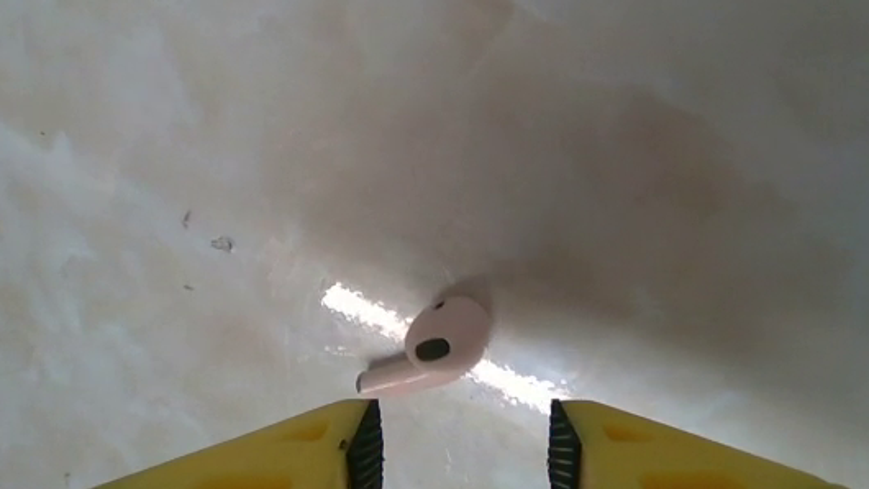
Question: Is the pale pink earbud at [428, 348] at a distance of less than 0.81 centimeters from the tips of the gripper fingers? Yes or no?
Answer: no

